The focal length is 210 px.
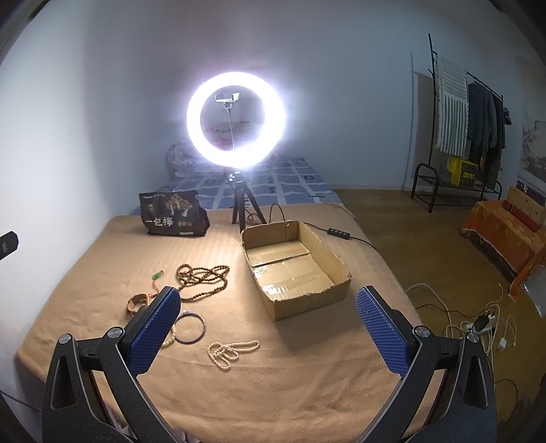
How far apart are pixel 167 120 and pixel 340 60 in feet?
4.928

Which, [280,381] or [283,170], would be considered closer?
[280,381]

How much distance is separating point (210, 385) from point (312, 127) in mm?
1835

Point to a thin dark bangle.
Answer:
(191, 329)

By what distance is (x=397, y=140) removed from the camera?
5.478 feet

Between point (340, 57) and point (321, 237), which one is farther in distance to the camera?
point (340, 57)

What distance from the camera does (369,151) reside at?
1.738 m

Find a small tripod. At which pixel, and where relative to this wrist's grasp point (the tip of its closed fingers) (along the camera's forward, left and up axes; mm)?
(240, 196), offset (462, 81, 123)

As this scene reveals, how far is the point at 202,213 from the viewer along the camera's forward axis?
0.633 metres

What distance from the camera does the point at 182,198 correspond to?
0.600 meters

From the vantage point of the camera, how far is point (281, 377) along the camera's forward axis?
0.265 meters

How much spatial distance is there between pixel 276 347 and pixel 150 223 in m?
0.570

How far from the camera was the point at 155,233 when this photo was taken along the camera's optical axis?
2.130 ft

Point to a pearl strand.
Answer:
(232, 349)

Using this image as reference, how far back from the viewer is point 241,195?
591 millimetres

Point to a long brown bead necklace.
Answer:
(204,276)

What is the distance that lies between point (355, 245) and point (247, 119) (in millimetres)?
1347

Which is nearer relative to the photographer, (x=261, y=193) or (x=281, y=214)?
(x=281, y=214)

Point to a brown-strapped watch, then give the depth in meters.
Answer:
(138, 303), 0.389 meters

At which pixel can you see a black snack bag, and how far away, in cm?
(172,214), 62.3 cm

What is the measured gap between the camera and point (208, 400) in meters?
0.225

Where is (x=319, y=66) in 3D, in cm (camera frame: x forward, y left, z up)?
(135.5, -42.6, 134.5)

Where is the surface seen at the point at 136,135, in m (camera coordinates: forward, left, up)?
(0.881, 0.704, 0.488)
